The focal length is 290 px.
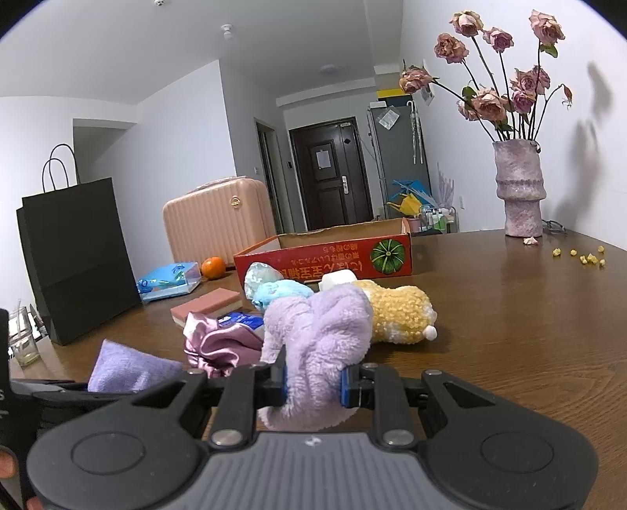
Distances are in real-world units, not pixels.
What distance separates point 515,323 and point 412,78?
50.3 cm

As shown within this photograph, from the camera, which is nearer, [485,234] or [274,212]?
[485,234]

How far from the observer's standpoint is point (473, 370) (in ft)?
0.71

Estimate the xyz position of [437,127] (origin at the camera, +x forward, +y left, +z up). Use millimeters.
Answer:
(2025, -1021, 1298)

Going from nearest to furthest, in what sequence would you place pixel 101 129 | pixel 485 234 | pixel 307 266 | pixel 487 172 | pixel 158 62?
1. pixel 307 266
2. pixel 485 234
3. pixel 487 172
4. pixel 158 62
5. pixel 101 129

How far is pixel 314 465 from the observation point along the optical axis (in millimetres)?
49

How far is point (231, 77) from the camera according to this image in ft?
8.94

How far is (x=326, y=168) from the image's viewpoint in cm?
478.8

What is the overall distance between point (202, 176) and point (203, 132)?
19.93 inches

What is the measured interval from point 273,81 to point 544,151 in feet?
13.33

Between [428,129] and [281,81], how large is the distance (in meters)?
2.49

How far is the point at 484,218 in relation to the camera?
1407mm

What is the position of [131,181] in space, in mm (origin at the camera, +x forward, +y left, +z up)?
(3103, 2385, 1335)

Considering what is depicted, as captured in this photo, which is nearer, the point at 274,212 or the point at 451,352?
the point at 451,352

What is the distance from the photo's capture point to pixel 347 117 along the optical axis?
437.6 cm

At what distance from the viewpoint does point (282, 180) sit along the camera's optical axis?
4157 mm

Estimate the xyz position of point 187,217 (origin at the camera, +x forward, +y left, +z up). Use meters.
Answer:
(0.756, 0.357, 0.187)

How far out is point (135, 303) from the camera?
0.63 meters

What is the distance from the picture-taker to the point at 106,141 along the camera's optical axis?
2.99 metres

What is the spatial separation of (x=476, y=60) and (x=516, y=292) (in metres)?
1.25

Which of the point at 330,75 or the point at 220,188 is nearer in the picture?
the point at 220,188

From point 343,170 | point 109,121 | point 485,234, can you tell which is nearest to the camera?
point 485,234

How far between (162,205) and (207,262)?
302.4 centimetres
